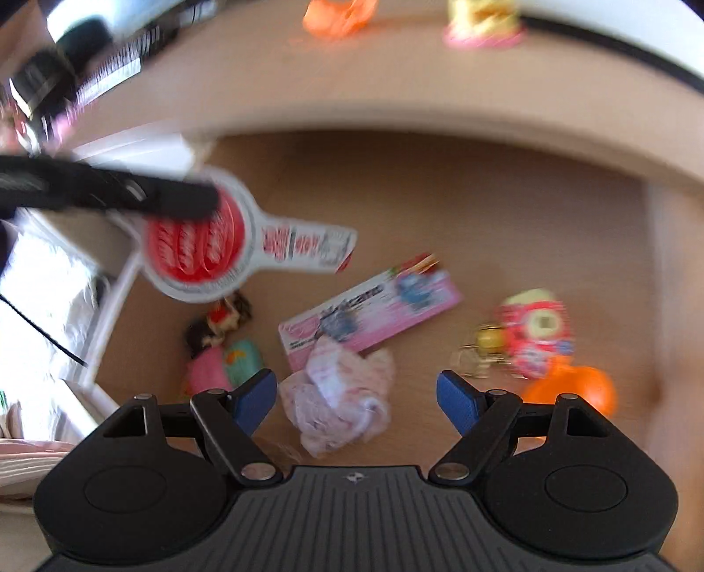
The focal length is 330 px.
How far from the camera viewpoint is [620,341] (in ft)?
0.623

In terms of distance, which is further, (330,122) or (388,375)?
(388,375)

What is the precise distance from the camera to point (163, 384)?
0.234m

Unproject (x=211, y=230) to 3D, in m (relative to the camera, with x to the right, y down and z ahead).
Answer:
(-0.070, -0.036, 0.141)

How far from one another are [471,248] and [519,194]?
2.87 inches

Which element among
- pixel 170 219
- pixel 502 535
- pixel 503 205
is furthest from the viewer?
pixel 503 205

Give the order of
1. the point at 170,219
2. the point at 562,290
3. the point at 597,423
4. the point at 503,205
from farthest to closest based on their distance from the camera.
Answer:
1. the point at 503,205
2. the point at 562,290
3. the point at 170,219
4. the point at 597,423

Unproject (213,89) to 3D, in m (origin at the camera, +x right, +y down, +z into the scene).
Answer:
(-0.132, -0.196, 0.228)

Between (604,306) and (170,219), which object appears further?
(604,306)

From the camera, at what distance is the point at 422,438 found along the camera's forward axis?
205 mm

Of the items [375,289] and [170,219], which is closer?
[170,219]

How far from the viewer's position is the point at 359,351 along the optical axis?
0.236 meters

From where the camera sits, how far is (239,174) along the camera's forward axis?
0.260m

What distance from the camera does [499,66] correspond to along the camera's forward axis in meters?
0.152

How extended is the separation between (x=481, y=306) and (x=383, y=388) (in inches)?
3.56

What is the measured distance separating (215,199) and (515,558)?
0.161 m

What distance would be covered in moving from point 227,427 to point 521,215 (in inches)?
10.26

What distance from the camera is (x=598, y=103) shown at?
0.125 meters

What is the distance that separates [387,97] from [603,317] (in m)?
0.214

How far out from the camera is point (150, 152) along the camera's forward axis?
25.6 centimetres

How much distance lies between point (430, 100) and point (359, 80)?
5.4 centimetres

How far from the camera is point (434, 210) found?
264 mm

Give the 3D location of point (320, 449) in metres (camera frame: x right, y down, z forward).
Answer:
(-0.027, 0.097, 0.210)
